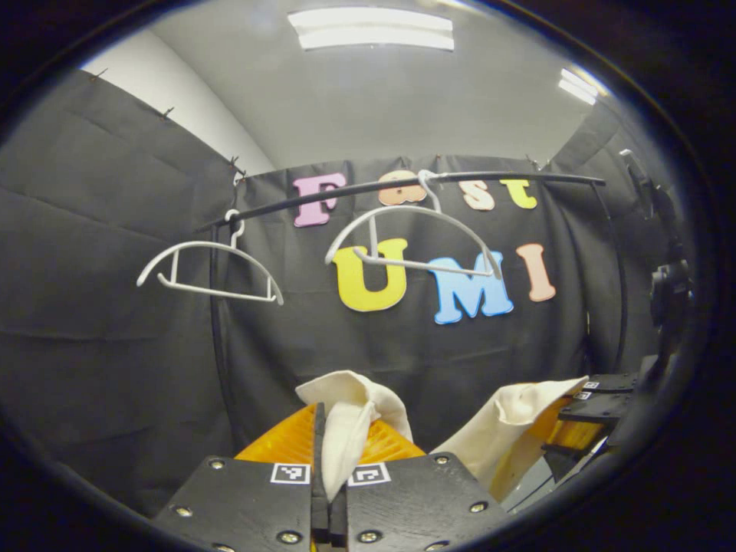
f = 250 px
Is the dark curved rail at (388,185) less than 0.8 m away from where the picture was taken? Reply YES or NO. YES.
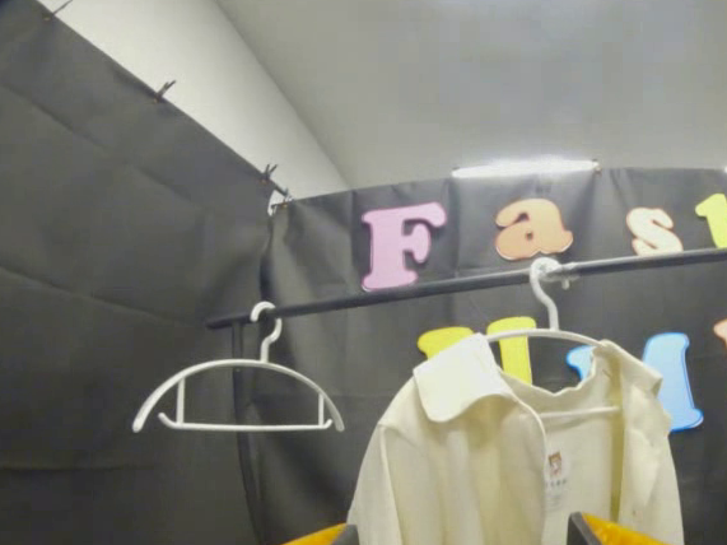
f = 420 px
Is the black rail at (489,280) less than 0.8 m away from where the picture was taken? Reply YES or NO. YES.
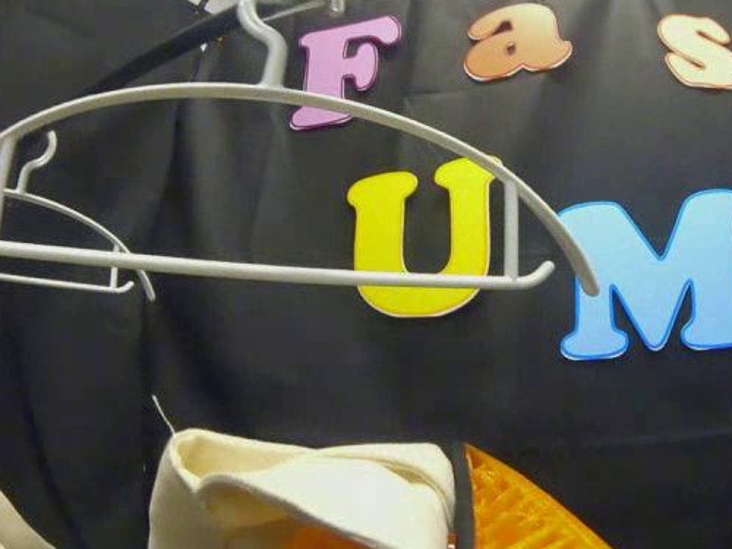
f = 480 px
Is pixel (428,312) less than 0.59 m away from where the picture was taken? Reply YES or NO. NO.
